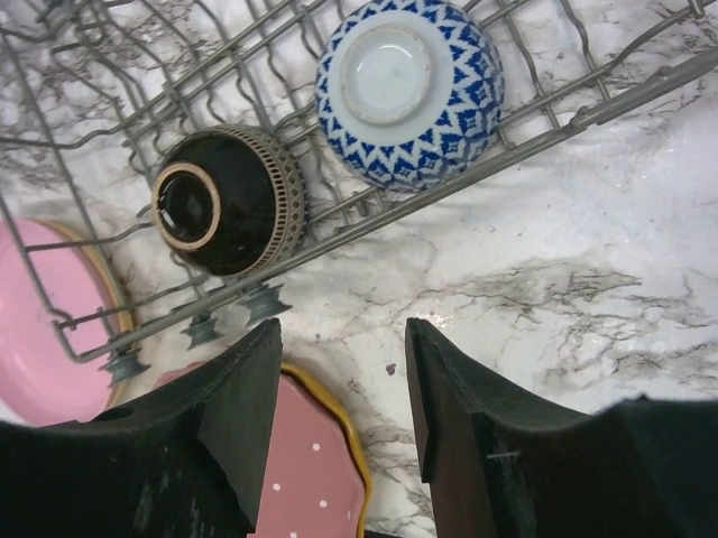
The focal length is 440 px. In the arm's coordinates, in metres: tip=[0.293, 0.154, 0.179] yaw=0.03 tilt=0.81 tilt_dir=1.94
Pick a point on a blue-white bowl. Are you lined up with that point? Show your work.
Blue-white bowl: at (410, 77)
Going straight down, the gripper lands at: (434, 272)
Offset right in the image ≈ 0.001 m
Offset up in the image ≈ 0.107 m
Image right, in the arm's axes = (cos(yaw), sin(yaw)) = (cos(0.03), sin(0.03)) = (1.000, 0.030)
Image up, in the arm's axes = (-sin(yaw), cos(yaw)) = (-0.030, 1.000)
Move = offset right × image right + offset up × image up = 0.001 × (1.000, 0.030) + 0.107 × (-0.030, 1.000) = (-0.002, 0.107) m
Goal = tip + move = (0.293, 0.154) + (-0.002, 0.107) = (0.291, 0.261) m
Distance to move = √((-0.002)² + 0.107²) = 0.107 m
Lined up (within 0.02 m)? 0.107 ≥ 0.02, so no
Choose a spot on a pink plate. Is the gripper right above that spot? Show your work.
Pink plate: at (48, 389)
Going straight down, the gripper lands at: (434, 272)
Offset right in the image ≈ -0.370 m
Offset up in the image ≈ -0.123 m
Image right, in the arm's axes = (cos(yaw), sin(yaw)) = (cos(0.03), sin(0.03)) = (1.000, 0.030)
Image up, in the arm's axes = (-sin(yaw), cos(yaw)) = (-0.030, 1.000)
Move = offset right × image right + offset up × image up = -0.370 × (1.000, 0.030) + (-0.123) × (-0.030, 1.000) = (-0.366, -0.134) m
Goal = tip + move = (0.293, 0.154) + (-0.366, -0.134) = (-0.073, 0.020) m
Distance to move = √((-0.366)² + (-0.134)²) = 0.390 m
Lined up (within 0.02 m)? 0.390 ≥ 0.02, so no
